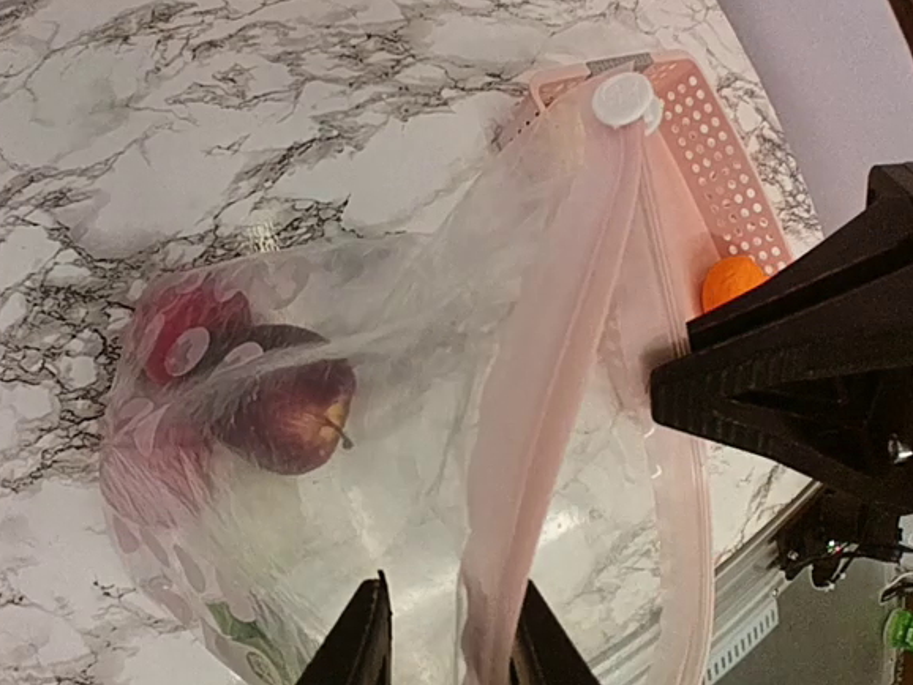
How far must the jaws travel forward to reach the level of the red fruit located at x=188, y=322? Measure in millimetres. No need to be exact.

228 millimeters

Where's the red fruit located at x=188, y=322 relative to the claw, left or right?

left

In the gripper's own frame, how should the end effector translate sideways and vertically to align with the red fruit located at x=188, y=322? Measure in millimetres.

left: 166 millimeters, then down: 45 millimeters

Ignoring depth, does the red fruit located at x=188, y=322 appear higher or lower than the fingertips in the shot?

higher

